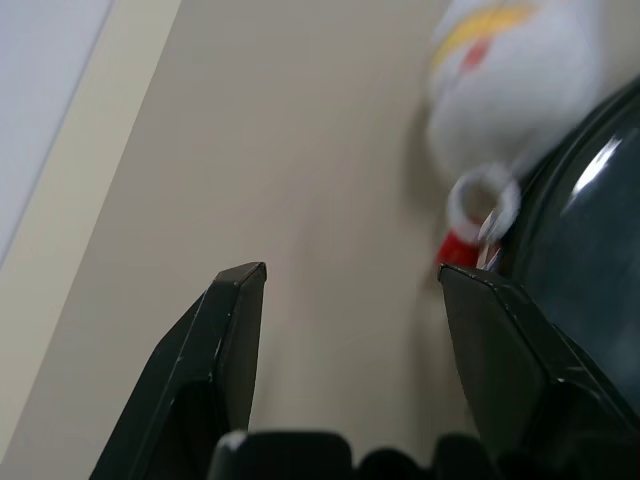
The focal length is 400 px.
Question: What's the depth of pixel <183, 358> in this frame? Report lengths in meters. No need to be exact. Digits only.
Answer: 0.06

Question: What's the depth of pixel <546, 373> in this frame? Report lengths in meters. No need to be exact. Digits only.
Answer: 0.06

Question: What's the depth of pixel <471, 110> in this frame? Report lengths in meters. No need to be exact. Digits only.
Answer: 0.12

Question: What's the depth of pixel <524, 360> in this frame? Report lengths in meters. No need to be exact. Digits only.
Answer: 0.07

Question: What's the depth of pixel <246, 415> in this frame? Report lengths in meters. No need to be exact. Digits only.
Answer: 0.07

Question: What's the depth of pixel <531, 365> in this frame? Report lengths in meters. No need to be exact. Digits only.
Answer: 0.06

